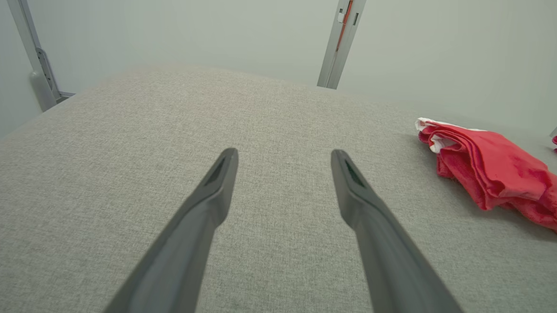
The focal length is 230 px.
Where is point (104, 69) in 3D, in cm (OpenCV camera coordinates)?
(-63.0, -31.7, 80.6)

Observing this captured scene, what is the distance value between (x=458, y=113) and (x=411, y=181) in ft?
2.695

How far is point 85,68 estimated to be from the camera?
2.643ft

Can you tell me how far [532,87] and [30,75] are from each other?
161.5 cm

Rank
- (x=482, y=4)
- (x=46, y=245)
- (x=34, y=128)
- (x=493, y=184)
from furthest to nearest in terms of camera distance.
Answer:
(x=482, y=4)
(x=34, y=128)
(x=493, y=184)
(x=46, y=245)

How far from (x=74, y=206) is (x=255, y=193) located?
15.5cm

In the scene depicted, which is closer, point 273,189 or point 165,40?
point 273,189

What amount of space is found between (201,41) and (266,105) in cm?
53.7

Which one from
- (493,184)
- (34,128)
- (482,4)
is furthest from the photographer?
(482,4)

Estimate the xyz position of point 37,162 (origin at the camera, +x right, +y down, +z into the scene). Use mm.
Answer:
(-238, 7, 218)

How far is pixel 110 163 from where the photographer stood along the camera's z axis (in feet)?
0.752

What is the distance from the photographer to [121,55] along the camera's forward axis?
0.777 meters

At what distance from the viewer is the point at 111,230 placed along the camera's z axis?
7.22 inches

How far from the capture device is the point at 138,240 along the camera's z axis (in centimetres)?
18.2

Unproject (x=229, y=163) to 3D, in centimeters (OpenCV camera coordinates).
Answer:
(-1.9, 0.3, 9.3)

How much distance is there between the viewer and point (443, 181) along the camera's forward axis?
283mm

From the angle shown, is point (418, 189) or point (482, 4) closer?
point (418, 189)

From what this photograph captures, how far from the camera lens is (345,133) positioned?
1.077 ft

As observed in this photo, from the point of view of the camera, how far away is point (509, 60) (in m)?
0.742

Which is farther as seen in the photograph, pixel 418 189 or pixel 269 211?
pixel 418 189

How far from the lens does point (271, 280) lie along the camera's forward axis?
0.587 feet

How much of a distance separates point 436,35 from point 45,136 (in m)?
0.964

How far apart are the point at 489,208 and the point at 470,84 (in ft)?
2.611
